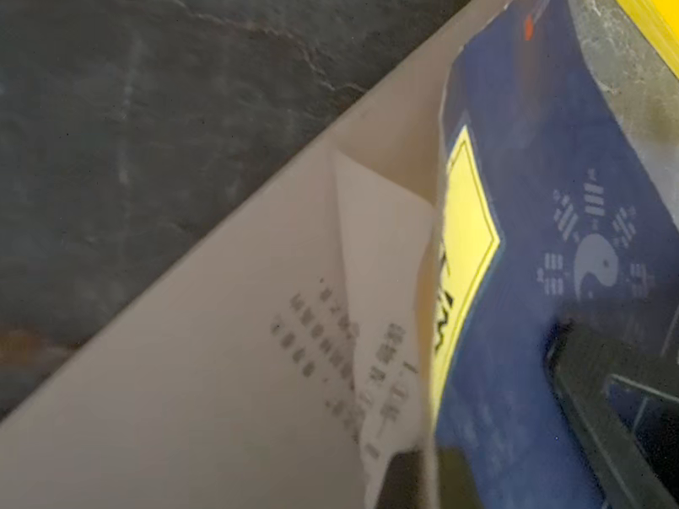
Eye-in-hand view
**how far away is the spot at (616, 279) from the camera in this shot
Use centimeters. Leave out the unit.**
16.9

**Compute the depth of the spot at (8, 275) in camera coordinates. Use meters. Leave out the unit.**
0.089

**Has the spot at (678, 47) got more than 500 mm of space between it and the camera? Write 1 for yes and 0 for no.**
0

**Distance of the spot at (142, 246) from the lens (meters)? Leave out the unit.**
0.100

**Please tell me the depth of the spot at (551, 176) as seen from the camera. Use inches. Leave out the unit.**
6.1

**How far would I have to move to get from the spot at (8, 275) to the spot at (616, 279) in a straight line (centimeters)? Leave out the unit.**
15.4

